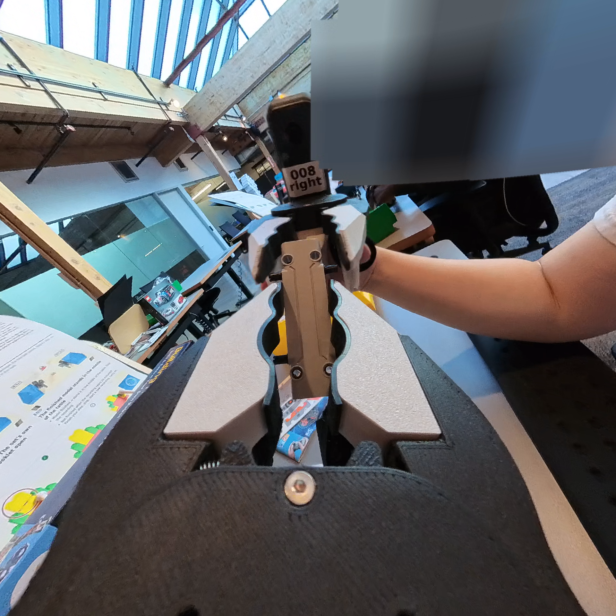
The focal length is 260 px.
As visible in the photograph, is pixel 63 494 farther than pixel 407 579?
Yes

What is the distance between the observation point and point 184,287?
2738 millimetres

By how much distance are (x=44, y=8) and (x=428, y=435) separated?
6.103m

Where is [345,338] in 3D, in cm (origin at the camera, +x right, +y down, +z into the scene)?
(1.4, 1.1, 9.6)

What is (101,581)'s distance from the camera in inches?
1.56

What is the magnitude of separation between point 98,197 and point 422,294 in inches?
241.06

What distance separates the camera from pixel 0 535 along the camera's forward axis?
0.283 metres

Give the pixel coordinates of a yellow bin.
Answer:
(363,296)

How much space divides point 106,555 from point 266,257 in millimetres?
130

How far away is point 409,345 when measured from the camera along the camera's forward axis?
9.0 centimetres

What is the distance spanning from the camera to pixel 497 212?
1.004 m

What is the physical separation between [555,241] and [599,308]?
1.584m

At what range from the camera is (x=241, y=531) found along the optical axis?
45 millimetres

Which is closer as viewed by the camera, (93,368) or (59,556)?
(59,556)

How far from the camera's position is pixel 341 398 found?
2.82 inches

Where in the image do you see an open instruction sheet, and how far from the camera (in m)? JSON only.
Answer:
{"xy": [50, 383], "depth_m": 0.402}

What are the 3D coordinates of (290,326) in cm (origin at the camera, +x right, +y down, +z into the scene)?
(-1.0, 1.0, 13.8)

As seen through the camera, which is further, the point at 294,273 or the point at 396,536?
the point at 294,273

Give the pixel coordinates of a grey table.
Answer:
(450, 366)

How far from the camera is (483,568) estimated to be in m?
0.041

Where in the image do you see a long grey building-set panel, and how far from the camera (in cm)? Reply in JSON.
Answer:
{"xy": [305, 326], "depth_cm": 13.7}
